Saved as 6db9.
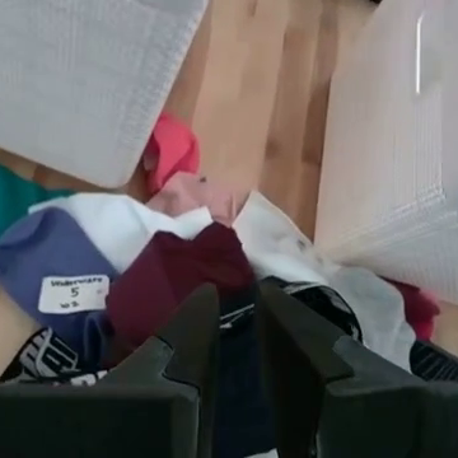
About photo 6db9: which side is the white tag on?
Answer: left
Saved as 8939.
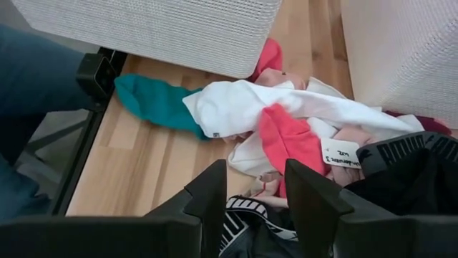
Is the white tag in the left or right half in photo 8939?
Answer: right
